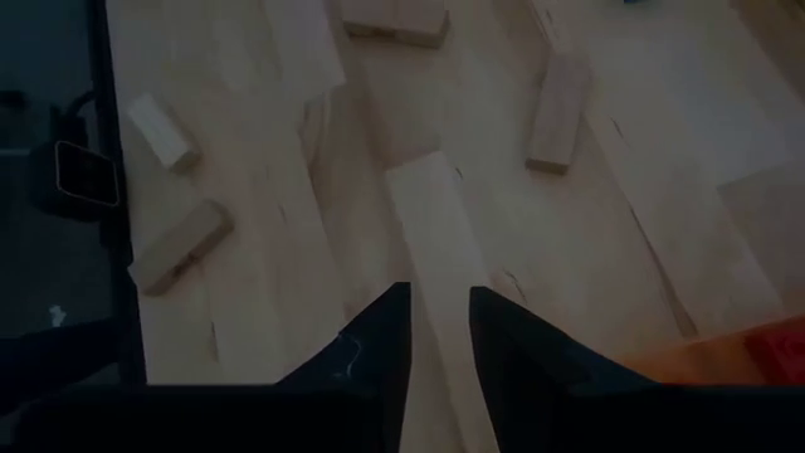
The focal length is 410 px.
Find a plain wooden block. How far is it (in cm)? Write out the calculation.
Location: (194, 237)
Edge pixels: (137, 286), (222, 208)
Size in the image = sqrt((222 - 137)^2 + (286 - 208)^2) = 115 px
Real size: about 7.8 cm
Distance = focal length * real size / size in the image = 410 * 7.8 / 115 = 27.8 cm
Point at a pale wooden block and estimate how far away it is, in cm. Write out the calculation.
Location: (566, 87)
Edge pixels: (537, 107), (579, 118)
Size in the image = sqrt((579 - 537)^2 + (118 - 107)^2) = 43 px
Real size: about 2.6 cm
Distance = focal length * real size / size in the image = 410 * 2.6 / 43 = 24.8 cm
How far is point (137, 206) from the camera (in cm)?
31.2
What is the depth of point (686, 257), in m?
0.228
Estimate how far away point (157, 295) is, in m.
0.289
